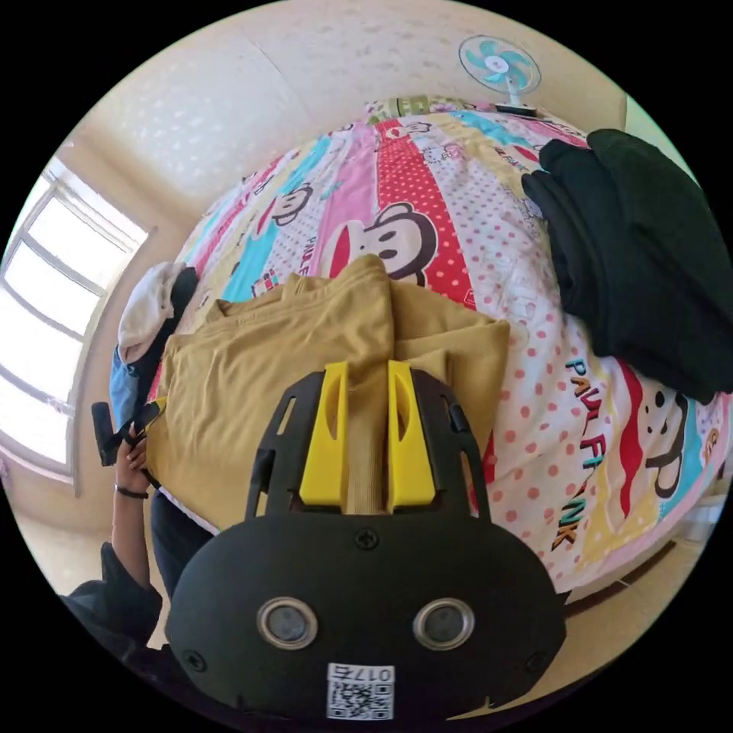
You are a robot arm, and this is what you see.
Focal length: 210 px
**How far from the camera would you say the bed at x=534, y=427 is?
Options: 0.038 m | 0.131 m | 0.071 m | 0.243 m**
0.131 m

**How far from the camera would you say point x=469, y=270 is?
Options: 0.329 m | 0.210 m**
0.210 m

**How far from the camera would you say point x=465, y=221 is?
Options: 0.233 m | 0.164 m**
0.233 m

**How far from the camera would you say point x=450, y=473 is?
Options: 0.065 m | 0.030 m | 0.138 m | 0.296 m**
0.065 m

